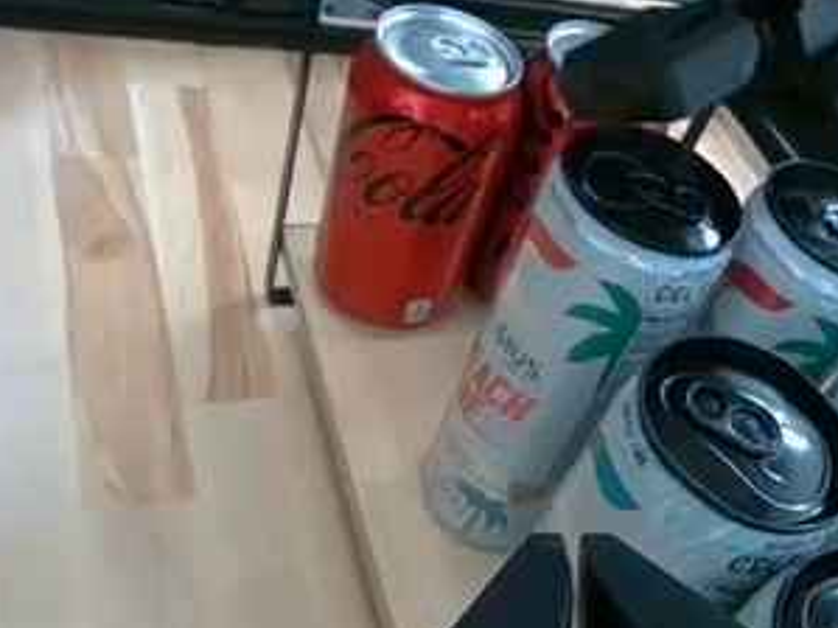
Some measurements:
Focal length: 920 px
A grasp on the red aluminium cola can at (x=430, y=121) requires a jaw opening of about 2 inches.
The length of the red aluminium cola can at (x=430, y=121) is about 5 inches.
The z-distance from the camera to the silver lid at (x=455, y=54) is 13 inches.
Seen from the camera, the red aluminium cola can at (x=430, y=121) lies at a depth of 12 inches.
